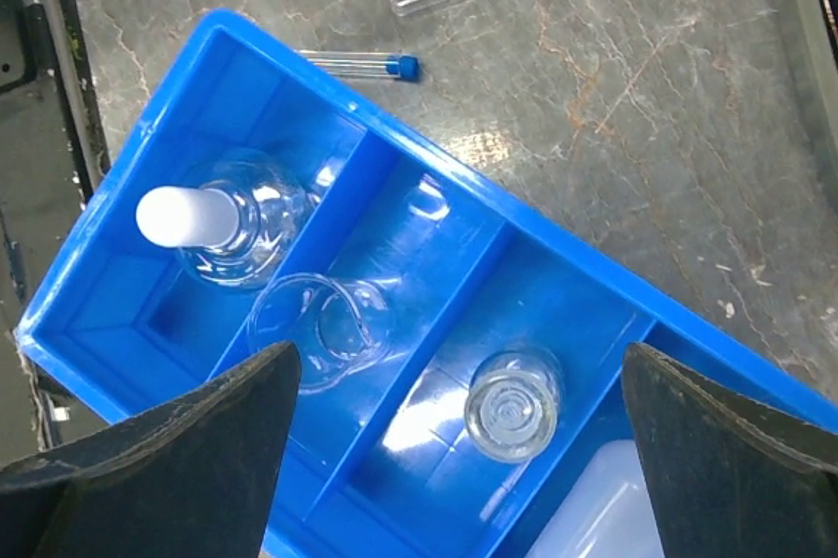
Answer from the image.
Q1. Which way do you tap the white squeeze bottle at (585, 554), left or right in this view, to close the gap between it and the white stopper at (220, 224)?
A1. Left

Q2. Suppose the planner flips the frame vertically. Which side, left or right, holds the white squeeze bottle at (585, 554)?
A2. Right

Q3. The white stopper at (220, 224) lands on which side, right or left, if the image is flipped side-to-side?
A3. Right

